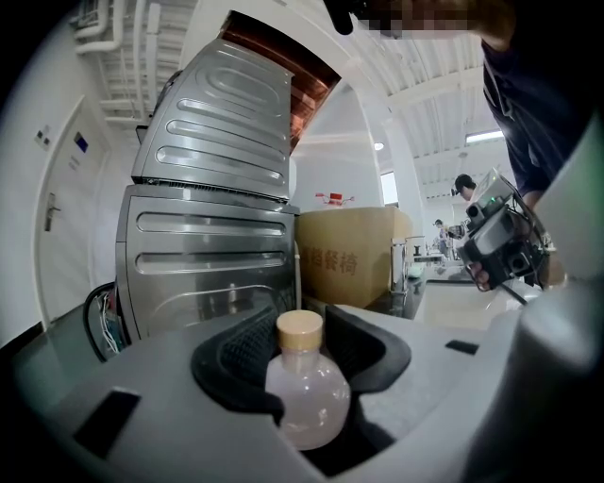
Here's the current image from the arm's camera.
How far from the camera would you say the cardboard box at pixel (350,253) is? 56.3 cm, roughly.
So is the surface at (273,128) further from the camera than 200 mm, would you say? yes
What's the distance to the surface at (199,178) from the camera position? The camera is 30.7 cm from the surface at (199,178).
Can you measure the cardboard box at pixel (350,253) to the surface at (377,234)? Just about 13.3 cm.
